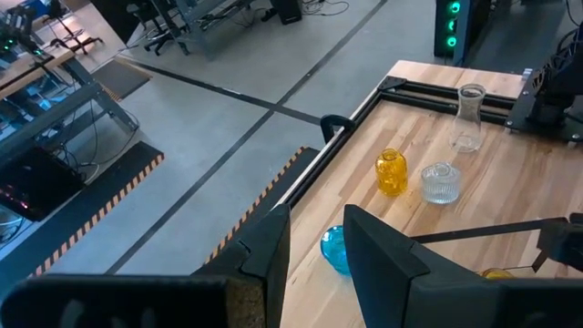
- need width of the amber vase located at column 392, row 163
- To grasp the amber vase located at column 392, row 163, the gripper must open about 5.7cm.
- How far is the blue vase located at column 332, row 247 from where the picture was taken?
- The distance from the camera to the blue vase located at column 332, row 247 comes out to 48.8cm.
